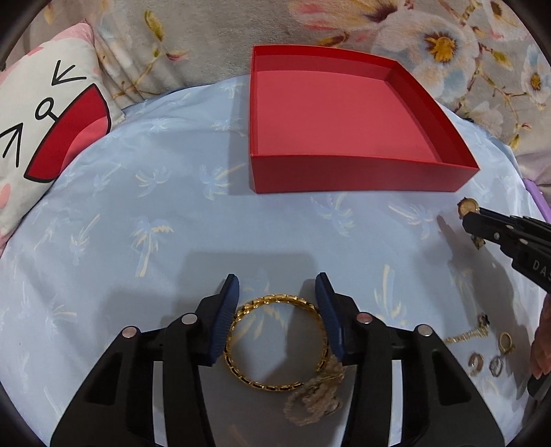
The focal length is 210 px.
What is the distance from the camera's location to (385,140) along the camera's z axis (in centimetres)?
21.0

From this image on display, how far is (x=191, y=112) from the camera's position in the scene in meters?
0.243

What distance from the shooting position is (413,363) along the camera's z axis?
5.3 cm

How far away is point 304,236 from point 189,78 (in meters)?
0.351

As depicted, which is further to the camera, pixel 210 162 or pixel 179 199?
pixel 210 162

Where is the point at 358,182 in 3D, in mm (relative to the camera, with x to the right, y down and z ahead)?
(70, -34, 167)

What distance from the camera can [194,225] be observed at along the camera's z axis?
0.154 metres

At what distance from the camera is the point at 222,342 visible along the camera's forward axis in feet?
0.250

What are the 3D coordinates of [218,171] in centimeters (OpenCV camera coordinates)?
(-5.3, -4.8, 18.9)

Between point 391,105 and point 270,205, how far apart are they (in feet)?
0.829

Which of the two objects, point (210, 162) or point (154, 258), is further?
point (210, 162)

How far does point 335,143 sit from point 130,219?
0.694 feet

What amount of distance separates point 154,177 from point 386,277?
0.226 metres

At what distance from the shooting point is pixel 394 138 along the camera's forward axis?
213 mm

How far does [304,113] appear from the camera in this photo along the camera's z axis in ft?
0.731

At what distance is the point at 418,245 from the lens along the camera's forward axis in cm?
14.5

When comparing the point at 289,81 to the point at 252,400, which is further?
the point at 289,81

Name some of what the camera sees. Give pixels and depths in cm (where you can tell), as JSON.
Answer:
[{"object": "blue sheet", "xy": [138, 206], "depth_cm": 16.6}, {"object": "gold bangle", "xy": [276, 340]}]
